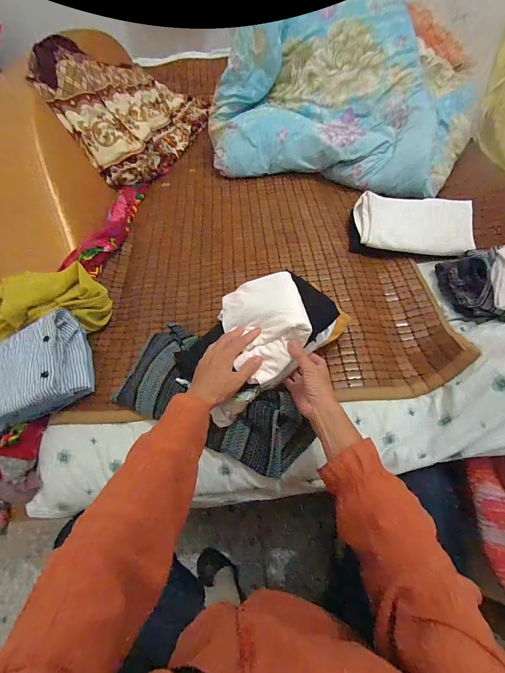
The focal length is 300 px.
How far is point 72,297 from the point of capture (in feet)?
2.059

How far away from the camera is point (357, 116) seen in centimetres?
93.6

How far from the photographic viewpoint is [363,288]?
67.5 cm

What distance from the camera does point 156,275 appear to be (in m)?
0.744

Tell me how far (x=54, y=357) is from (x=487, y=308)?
2.599ft

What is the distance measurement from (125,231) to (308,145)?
0.596 meters

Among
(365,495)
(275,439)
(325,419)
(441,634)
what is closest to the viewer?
(441,634)

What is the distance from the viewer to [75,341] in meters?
0.565

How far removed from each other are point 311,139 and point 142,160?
529 millimetres

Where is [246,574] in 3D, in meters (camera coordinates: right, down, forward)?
(-0.014, 0.572, 0.720)

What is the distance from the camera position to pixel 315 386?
1.432 feet

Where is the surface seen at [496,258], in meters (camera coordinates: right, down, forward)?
(0.459, -0.147, 0.565)

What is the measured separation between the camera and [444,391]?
51.4 cm

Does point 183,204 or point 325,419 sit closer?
point 325,419

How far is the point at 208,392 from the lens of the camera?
16.42 inches

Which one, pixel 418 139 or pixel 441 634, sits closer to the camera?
pixel 441 634

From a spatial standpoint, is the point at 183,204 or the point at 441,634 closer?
the point at 441,634

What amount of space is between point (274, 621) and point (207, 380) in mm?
277

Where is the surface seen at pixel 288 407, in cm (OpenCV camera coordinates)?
(6.1, 11.8, 50.1)

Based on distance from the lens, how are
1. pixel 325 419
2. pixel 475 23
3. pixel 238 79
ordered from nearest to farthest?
pixel 325 419, pixel 238 79, pixel 475 23

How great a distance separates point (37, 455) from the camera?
51.9 centimetres

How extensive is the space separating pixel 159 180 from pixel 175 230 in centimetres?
29.8

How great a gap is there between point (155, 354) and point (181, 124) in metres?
1.030
